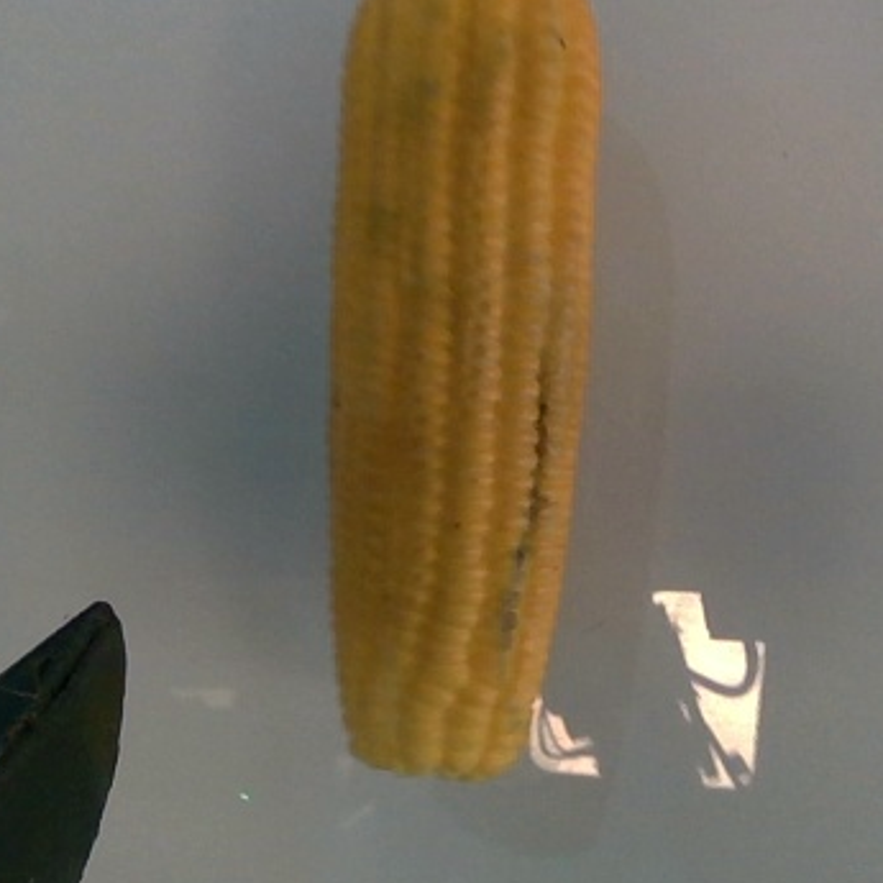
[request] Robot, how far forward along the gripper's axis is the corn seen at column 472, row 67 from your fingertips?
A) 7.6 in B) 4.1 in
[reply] B) 4.1 in
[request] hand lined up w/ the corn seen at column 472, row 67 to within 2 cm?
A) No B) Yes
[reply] A) No
